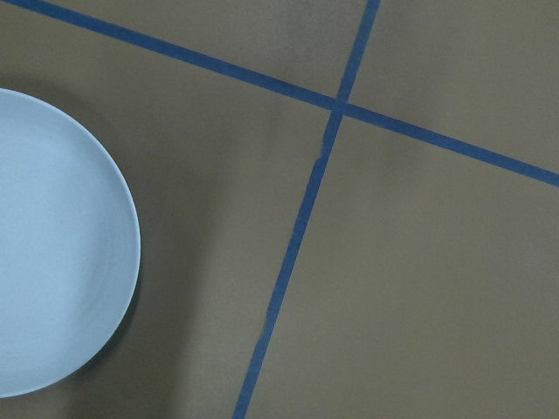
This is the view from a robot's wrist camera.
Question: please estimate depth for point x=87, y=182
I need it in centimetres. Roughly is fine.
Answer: Estimated at 31 cm.

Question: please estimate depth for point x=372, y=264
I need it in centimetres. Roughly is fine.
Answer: Estimated at 34 cm.

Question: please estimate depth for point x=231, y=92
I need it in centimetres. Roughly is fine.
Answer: Estimated at 32 cm.

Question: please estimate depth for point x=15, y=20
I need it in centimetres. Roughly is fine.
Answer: Estimated at 31 cm.

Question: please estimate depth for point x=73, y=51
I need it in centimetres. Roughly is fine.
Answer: Estimated at 31 cm.

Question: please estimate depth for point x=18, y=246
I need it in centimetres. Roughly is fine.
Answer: Estimated at 32 cm.

